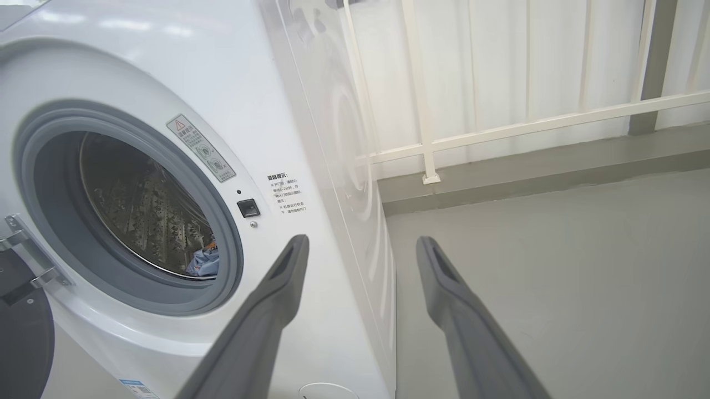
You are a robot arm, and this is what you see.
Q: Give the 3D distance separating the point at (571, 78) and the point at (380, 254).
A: 96cm or so.
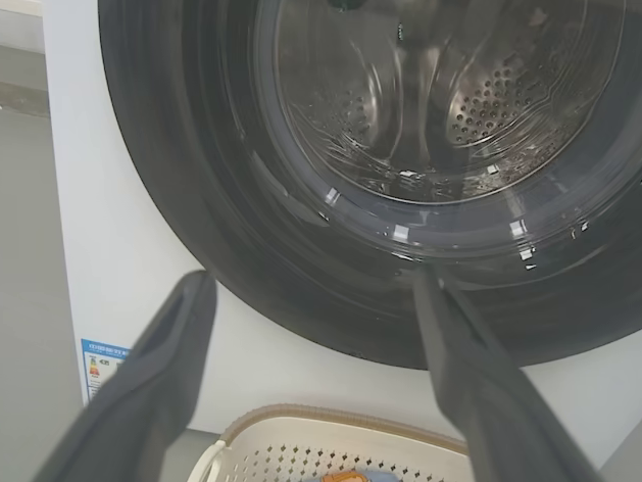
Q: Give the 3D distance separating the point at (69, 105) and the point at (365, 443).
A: 39cm or so.
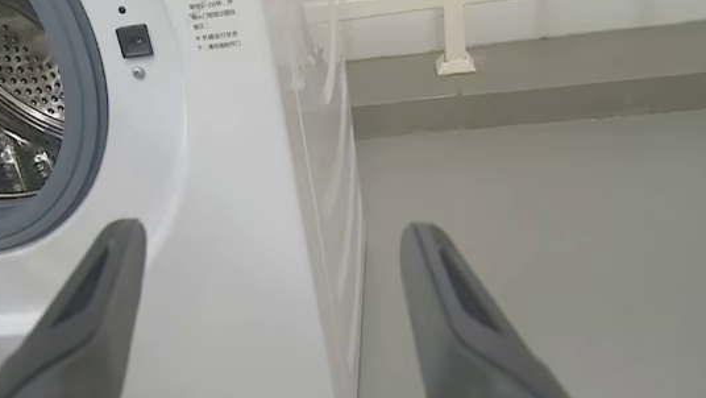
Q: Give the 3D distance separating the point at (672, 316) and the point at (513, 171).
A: 36cm or so.
